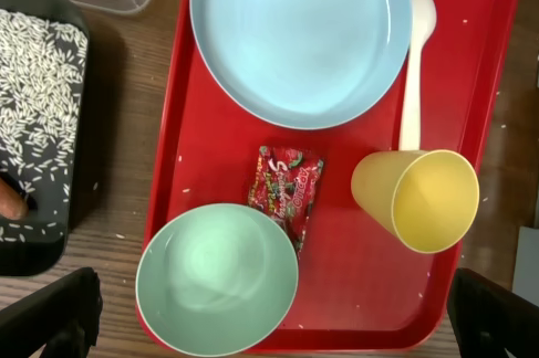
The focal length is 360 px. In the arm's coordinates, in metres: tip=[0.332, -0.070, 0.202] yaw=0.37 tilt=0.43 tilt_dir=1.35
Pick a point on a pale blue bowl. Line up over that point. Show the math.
Pale blue bowl: pixel (302, 22)
Where the gripper would land: (212, 175)
Gap right in the picture ≈ 0.074 m
Gap up in the picture ≈ 0.128 m
Picture right, in the arm's axes = (cos(yaw), sin(yaw)) = (cos(0.37), sin(0.37)) = (0.932, 0.362)
Picture up, in the arm's axes = (-sin(yaw), cos(yaw)) = (-0.362, 0.932)
Move = gap right × picture right + gap up × picture up = 0.074 × (0.932, 0.362) + 0.128 × (-0.362, 0.932) = (0.023, 0.146) m
Goal = tip + move = (0.332, -0.070) + (0.023, 0.146) = (0.355, 0.076) m
Distance to move = √(0.023² + 0.146²) = 0.148 m
Lined up before the move (within 0.02 m)? 0.148 ≥ 0.02, so no
